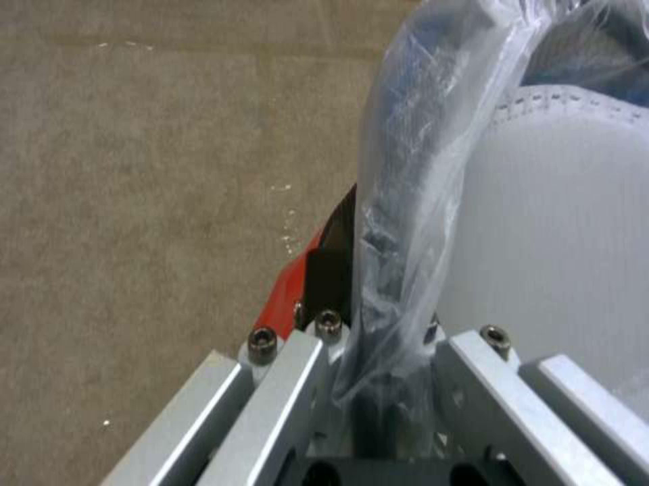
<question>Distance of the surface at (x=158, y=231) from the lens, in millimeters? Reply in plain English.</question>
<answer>The estimated depth of the surface at (x=158, y=231) from the camera is 558 mm.</answer>
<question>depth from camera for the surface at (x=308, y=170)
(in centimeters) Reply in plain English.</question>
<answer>The distance from the camera to the surface at (x=308, y=170) is 67.5 cm.</answer>
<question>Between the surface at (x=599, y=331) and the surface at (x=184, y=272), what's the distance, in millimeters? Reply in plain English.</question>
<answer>Taking depth into account, the surface at (x=599, y=331) and the surface at (x=184, y=272) are 519 mm apart.</answer>
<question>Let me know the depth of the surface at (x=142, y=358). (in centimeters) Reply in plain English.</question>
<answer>Measured from the camera, the surface at (x=142, y=358) is 46.5 cm away.</answer>
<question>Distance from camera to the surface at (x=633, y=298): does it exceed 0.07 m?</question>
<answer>Yep.</answer>
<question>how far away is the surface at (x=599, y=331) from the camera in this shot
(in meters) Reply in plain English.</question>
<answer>The range from the camera to the surface at (x=599, y=331) is 0.158 m.</answer>
